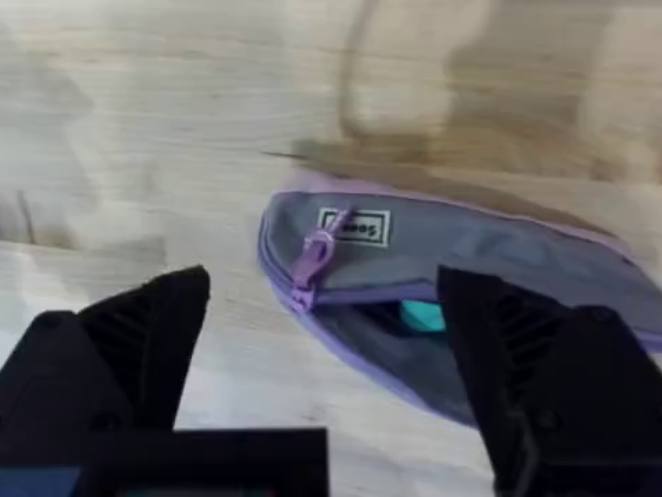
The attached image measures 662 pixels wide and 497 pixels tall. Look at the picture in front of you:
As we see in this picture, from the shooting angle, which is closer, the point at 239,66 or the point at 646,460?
the point at 646,460

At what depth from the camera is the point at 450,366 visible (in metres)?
0.28

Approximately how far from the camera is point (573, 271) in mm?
266

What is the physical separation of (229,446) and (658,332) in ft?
0.76

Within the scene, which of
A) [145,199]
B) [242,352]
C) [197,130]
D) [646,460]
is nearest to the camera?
[646,460]

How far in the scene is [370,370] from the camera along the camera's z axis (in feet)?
0.84

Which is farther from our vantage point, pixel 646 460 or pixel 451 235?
pixel 451 235

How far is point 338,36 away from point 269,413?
0.947 ft

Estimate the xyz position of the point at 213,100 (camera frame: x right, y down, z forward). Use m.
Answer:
(-0.076, -0.096, 0.322)

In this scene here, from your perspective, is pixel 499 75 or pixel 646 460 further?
pixel 499 75

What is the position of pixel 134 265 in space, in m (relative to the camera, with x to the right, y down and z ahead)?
(-0.151, 0.013, 0.385)

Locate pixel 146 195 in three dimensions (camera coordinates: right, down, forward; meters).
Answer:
(-0.132, -0.038, 0.359)

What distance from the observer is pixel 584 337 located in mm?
132

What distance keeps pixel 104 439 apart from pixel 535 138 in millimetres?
269

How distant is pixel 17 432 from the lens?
103 mm

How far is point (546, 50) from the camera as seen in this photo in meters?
0.27

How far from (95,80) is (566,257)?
0.31 metres

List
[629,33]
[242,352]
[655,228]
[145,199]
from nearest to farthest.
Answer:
[629,33]
[655,228]
[145,199]
[242,352]

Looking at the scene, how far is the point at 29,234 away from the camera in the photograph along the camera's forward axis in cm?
39.6

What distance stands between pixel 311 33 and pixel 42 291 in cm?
30.6

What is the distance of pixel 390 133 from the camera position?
1.003 ft

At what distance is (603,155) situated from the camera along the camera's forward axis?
0.28 metres
